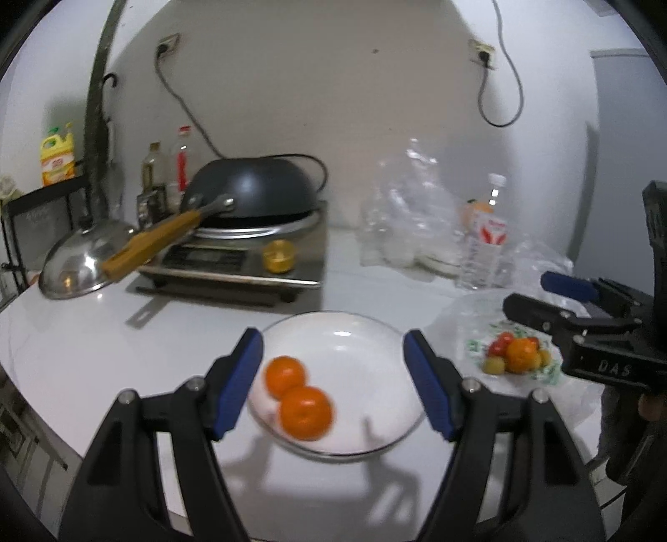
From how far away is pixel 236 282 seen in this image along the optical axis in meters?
0.330

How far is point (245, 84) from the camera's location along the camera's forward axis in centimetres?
55.1

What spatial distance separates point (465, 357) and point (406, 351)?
5.91 inches

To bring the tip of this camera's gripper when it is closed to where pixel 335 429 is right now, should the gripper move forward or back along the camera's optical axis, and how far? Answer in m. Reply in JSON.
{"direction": "forward", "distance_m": 0.053}

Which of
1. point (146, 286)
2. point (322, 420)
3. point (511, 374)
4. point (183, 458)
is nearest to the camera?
point (183, 458)

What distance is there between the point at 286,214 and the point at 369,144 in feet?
1.160

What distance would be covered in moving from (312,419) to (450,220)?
37.4cm

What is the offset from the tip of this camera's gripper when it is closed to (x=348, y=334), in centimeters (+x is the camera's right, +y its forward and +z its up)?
(2.1, 16.0, -4.2)

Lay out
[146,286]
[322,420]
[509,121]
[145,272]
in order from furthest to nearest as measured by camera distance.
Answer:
[509,121], [146,286], [145,272], [322,420]

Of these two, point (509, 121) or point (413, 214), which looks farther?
point (509, 121)

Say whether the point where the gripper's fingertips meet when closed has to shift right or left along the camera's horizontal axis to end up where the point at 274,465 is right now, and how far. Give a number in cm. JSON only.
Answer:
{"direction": "left", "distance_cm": 4.4}

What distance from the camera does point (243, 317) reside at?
12.65 inches

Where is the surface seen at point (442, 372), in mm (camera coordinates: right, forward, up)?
(40, 81, -37)

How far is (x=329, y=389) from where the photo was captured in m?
0.225

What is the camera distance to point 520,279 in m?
0.338

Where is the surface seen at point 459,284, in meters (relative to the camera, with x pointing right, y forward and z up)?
(0.241, 0.437, -0.028)

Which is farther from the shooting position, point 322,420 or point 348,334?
point 348,334

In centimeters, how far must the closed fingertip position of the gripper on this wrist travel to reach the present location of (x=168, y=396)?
8.5

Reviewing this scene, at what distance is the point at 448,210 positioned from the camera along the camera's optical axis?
1.278 ft

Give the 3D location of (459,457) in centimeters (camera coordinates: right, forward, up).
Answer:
(3.2, 4.4, -4.7)

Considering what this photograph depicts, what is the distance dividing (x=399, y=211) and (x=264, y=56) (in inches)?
23.20

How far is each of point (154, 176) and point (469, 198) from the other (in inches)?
37.01

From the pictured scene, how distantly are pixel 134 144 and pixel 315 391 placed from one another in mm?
947

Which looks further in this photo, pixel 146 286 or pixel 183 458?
pixel 146 286

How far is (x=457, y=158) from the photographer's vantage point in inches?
24.46

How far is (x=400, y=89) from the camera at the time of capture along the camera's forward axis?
0.550m

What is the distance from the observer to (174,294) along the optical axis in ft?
1.133
